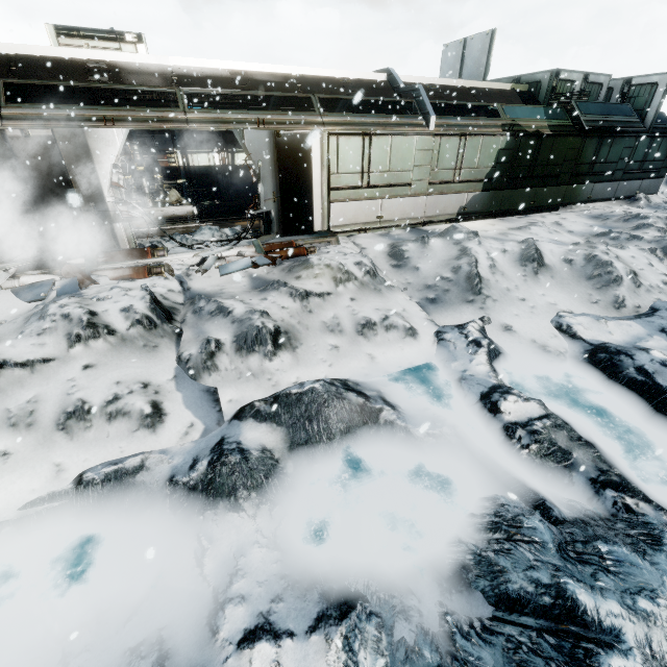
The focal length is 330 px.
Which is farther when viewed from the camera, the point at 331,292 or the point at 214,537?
the point at 331,292

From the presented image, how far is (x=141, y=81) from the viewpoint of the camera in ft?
28.9

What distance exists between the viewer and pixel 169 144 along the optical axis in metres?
14.6

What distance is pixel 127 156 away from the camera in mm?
13156

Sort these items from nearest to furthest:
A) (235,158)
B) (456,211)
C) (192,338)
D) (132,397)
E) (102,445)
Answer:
(102,445) < (132,397) < (192,338) < (456,211) < (235,158)

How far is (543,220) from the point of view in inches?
519

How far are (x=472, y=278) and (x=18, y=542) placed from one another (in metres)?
9.03

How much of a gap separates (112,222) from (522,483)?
9.96 meters

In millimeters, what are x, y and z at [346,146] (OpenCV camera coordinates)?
(373, -5355, 9547)

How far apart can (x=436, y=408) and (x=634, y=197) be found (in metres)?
18.3

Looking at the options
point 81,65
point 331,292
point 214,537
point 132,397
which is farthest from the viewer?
point 81,65

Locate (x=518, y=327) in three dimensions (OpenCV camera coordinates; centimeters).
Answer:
(406, -13, 732)

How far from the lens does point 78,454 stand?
14.2ft

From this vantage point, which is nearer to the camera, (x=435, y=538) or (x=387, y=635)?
(x=387, y=635)

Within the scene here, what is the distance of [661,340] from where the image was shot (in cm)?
683

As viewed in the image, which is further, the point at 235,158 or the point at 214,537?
the point at 235,158

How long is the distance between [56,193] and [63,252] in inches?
54.6

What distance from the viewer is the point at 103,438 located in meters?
4.51

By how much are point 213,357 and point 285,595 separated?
3.61 meters

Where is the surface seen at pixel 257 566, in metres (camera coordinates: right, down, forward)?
(-0.77, 2.37, 3.40)

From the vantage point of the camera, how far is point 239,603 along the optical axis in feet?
10.1

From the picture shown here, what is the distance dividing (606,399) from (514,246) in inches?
209

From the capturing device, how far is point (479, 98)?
1304 cm
